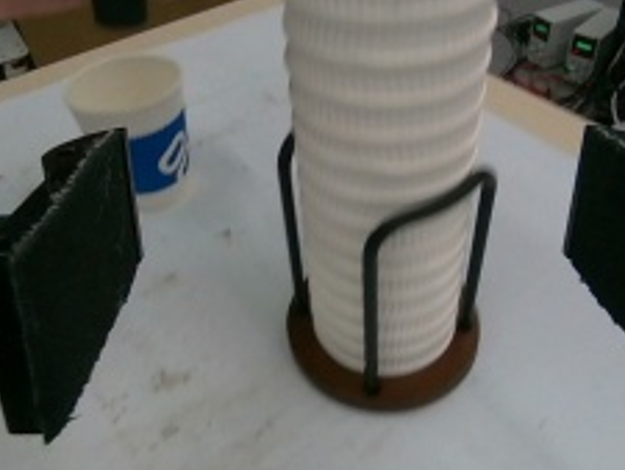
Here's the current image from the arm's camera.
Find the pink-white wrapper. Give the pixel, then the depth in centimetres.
I don't see the pink-white wrapper anywhere in the frame.

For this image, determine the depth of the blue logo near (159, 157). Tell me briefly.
That's 41.0 cm.

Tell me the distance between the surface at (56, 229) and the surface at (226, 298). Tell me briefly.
Looks like 30.0 cm.

